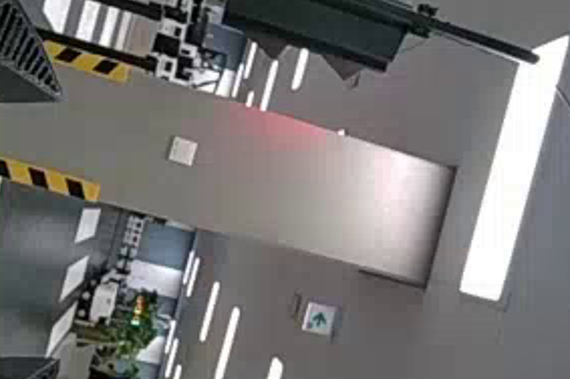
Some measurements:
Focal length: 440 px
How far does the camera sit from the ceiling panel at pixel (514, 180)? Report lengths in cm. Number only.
198.1

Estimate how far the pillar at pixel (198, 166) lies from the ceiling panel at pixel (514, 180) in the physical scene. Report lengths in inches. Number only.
58.3

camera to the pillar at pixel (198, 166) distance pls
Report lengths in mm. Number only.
2209

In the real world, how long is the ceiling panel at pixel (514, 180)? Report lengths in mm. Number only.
1201

